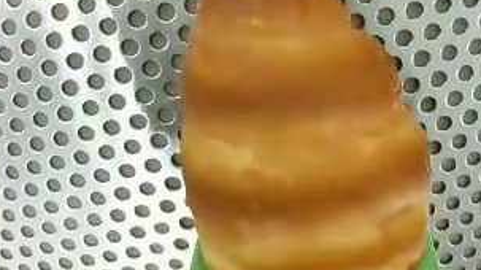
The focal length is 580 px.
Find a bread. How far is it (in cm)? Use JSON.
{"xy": [307, 158], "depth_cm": 11.0}
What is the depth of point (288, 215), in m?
0.110
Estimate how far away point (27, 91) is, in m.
0.149
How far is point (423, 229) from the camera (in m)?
0.124
